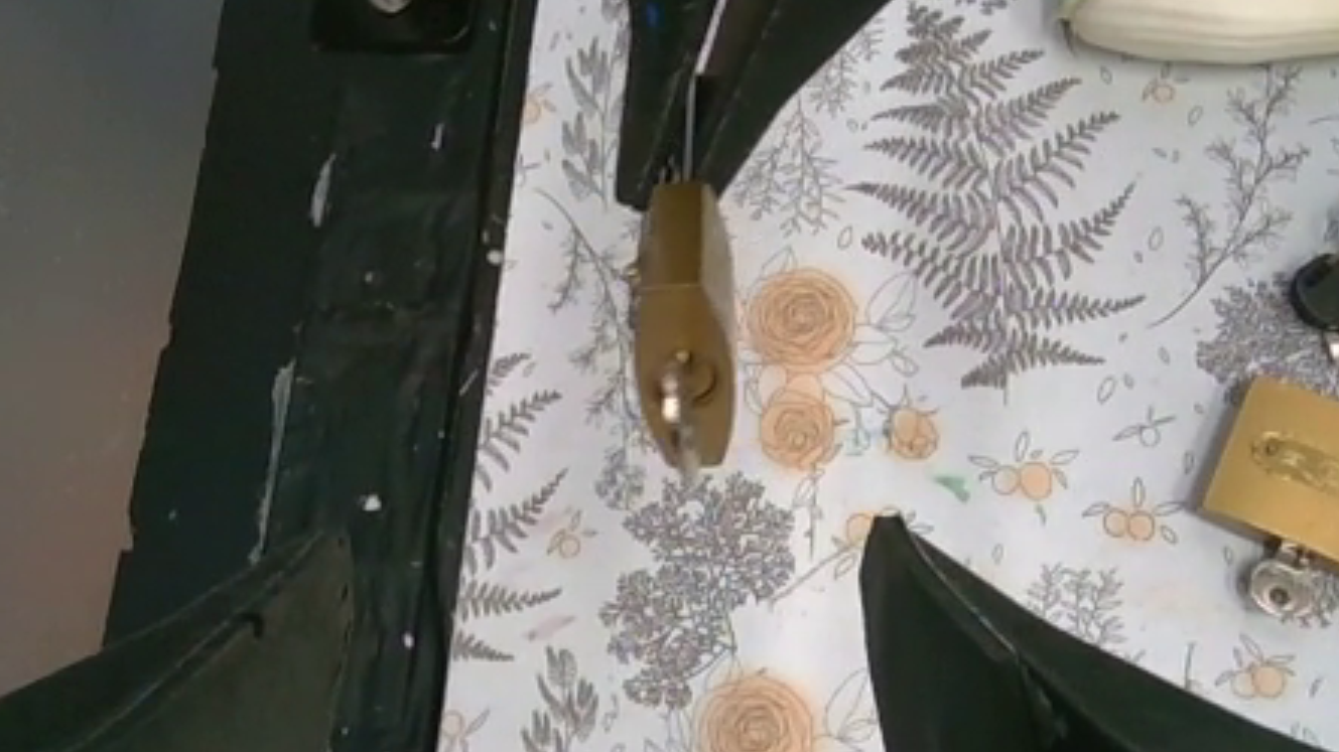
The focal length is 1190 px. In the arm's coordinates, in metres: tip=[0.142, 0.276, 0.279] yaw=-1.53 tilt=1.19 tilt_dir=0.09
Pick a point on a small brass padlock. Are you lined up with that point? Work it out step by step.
Small brass padlock: pixel (1319, 478)
Spot straight below the gripper: (715, 702)
Error right in the picture ~ 0.194 m
Error up in the picture ~ 0.065 m
Picture right, in the arm's axes = (cos(yaw), sin(yaw)) = (cos(-1.53), sin(-1.53)) = (0.041, -0.999)
Picture up, in the arm's axes = (-sin(yaw), cos(yaw)) = (0.999, 0.041)
Move = error right * picture right + error up * picture up = 0.194 * (0.041, -0.999) + 0.065 * (0.999, 0.041) = (0.073, -0.191) m
Goal = tip + move = (0.142, 0.276) + (0.073, -0.191) = (0.215, 0.085) m
Length of the move = sqrt(0.073**2 + (-0.191)**2) = 0.204 m
Lined up (within 0.02 m)? 0.204 >= 0.02, so no
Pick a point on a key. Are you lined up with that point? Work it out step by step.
Key: pixel (1325, 291)
Spot straight below the gripper: (715, 702)
Error right in the picture ~ 0.207 m
Error up in the picture ~ 0.130 m
Picture right, in the arm's axes = (cos(yaw), sin(yaw)) = (cos(-1.53), sin(-1.53)) = (0.041, -0.999)
Picture up, in the arm's axes = (-sin(yaw), cos(yaw)) = (0.999, 0.041)
Move = error right * picture right + error up * picture up = 0.207 * (0.041, -0.999) + 0.130 * (0.999, 0.041) = (0.138, -0.201) m
Goal = tip + move = (0.142, 0.276) + (0.138, -0.201) = (0.280, 0.075) m
Length of the move = sqrt(0.138**2 + (-0.201)**2) = 0.244 m
Lined up (within 0.02 m)? 0.244 >= 0.02, so no
